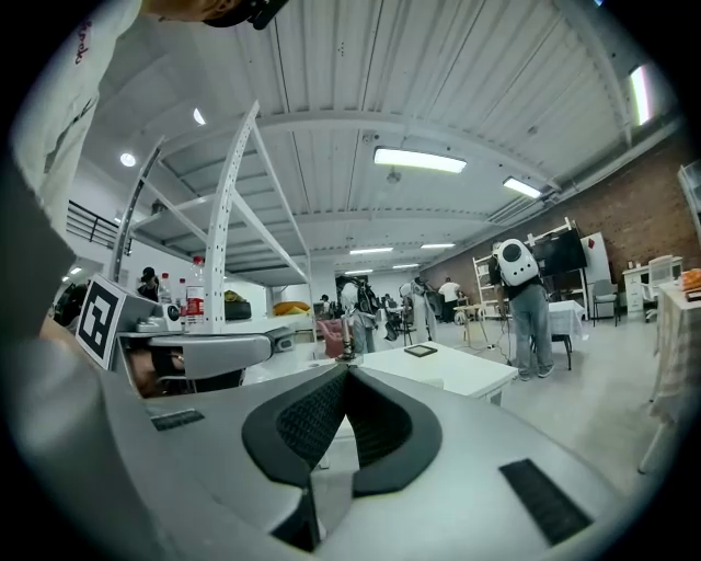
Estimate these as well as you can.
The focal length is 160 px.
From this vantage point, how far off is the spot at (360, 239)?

14.8 feet

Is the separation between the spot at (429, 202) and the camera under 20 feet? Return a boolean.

true

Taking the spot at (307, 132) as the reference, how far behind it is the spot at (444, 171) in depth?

2.4 feet

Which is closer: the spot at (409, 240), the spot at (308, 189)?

the spot at (308, 189)

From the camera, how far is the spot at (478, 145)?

4.4 feet

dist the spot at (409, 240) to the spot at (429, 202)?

6.7 feet

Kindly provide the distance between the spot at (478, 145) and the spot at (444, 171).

2.6 feet

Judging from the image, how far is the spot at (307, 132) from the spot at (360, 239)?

10.6 feet

